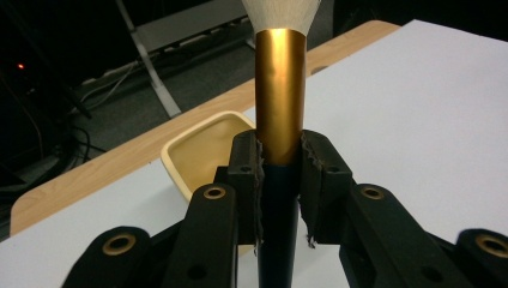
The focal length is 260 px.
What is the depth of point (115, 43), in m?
1.90
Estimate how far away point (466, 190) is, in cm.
27.7
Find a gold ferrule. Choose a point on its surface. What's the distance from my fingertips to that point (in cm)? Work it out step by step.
Where the fingertips would meet: pixel (276, 161), depth ~ 11.4 cm
Gold ferrule: pixel (280, 43), depth ~ 8.0 cm
Forward = object depth - fingertip depth = 8.0 - 11.4 = -3.4 cm
Right of the fingertips ~ -0.1 cm
Down from the fingertips ~ -3.8 cm
Straight-line distance = sqrt(forward**2 + right**2 + down**2) = sqrt((-3.4)**2 + (-0.1)**2 + (-3.8)**2) = 5.1 cm
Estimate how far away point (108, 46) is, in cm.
188.7
